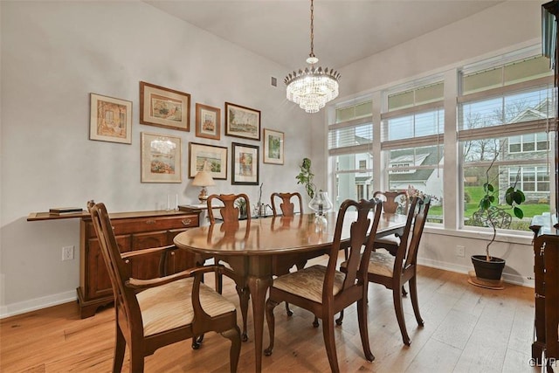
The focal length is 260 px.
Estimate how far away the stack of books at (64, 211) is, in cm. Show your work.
Edge pixels: (48, 211), (83, 209)
Physical size ≈ 31.5 cm
Apparent size = √((83 − 48)² + (211 − 209)²) = 35 px
Distance from the camera = focal length × physical size / apparent size = 260 × 31.5 / 35 = 234.0 cm
